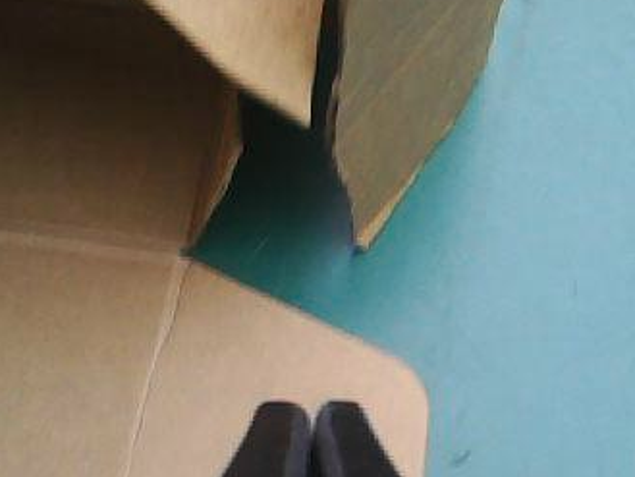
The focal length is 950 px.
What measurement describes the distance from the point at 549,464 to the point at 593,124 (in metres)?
0.13

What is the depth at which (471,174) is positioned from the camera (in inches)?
14.05

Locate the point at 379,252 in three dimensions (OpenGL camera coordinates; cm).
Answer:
(2.2, -0.5, -34.7)

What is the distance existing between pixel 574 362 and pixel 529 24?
0.14m

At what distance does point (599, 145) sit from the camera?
360 mm

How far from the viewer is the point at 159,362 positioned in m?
0.33

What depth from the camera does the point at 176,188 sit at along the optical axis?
35.5 cm

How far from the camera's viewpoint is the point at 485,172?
0.36 metres

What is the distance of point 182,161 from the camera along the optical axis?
35.9cm

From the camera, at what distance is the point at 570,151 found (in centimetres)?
36.0

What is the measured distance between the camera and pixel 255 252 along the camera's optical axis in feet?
1.14

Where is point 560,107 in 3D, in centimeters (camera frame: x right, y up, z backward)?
(9.3, 5.0, -36.6)

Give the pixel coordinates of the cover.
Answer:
[421,37]

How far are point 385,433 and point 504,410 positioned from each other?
0.04 m

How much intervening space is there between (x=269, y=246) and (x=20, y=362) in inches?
3.81
